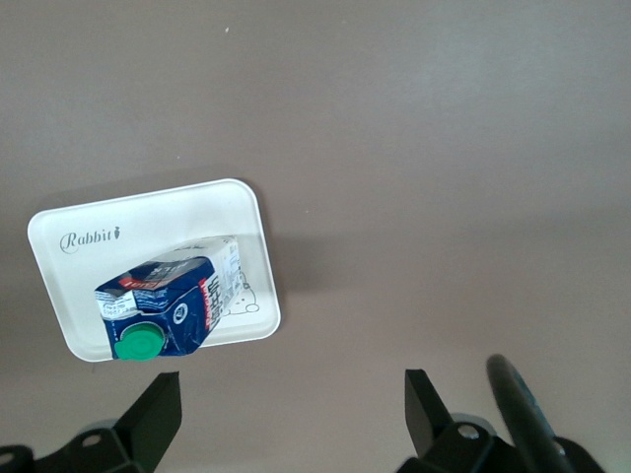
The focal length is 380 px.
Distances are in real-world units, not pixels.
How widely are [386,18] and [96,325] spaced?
0.55m

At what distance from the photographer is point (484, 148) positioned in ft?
1.51

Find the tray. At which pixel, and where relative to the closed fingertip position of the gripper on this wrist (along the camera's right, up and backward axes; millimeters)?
(148, 222), offset (-207, 80, -325)

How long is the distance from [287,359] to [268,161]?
27.3 centimetres

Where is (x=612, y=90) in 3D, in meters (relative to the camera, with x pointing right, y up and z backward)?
(0.343, 0.172, -0.440)

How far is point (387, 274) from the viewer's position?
50.1 cm

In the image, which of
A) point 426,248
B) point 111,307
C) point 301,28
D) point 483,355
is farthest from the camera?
point 483,355

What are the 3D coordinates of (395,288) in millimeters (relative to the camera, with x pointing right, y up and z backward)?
(103, -66, -505)

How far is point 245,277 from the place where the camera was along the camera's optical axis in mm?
502

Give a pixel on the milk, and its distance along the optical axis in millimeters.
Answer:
(174, 305), 310 millimeters

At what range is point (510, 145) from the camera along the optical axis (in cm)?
45.8

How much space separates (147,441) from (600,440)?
68.0 centimetres

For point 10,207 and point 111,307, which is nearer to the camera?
point 111,307

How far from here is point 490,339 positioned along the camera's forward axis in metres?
0.52

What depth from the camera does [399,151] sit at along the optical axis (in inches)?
18.24

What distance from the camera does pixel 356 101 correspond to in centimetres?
45.1

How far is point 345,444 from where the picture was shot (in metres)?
0.57

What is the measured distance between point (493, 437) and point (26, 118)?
0.58 m

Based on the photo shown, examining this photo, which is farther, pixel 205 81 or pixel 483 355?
pixel 483 355
